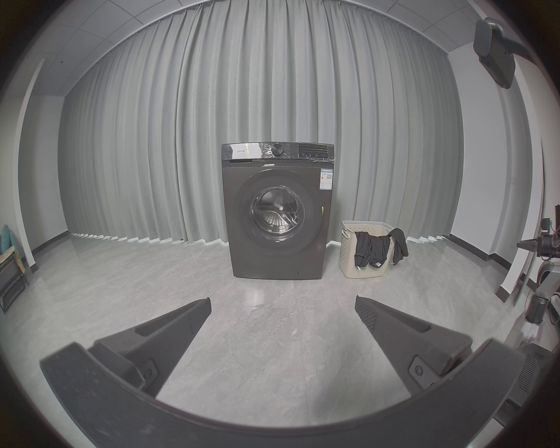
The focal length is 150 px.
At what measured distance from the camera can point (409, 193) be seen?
1334mm

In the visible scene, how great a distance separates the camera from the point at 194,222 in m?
1.424

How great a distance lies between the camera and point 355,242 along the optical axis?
87.0cm

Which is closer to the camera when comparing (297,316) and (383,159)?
(297,316)

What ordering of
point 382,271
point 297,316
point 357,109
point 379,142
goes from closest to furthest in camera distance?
1. point 297,316
2. point 382,271
3. point 357,109
4. point 379,142

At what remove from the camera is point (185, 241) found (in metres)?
1.405

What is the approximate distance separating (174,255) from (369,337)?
1.581 meters

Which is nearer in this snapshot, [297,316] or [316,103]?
[297,316]

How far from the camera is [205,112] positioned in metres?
1.089

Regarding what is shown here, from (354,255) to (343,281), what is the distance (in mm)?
218

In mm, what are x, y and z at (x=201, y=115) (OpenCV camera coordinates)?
(-693, -966, 1077)

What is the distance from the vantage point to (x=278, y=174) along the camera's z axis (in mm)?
748

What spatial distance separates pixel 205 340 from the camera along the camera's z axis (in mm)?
544

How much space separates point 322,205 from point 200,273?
0.967 meters

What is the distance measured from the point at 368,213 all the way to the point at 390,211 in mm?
317

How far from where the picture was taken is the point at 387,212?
1417mm

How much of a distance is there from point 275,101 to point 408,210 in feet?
5.775

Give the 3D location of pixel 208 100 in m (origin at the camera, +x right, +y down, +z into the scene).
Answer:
(-0.636, -1.115, 1.058)

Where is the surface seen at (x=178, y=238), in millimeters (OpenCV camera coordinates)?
(-1074, 155, 1435)

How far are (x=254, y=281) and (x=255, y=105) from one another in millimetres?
1384

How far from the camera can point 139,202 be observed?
127.8 cm

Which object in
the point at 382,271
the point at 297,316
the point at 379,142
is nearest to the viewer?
the point at 297,316

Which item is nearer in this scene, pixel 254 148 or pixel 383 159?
pixel 254 148
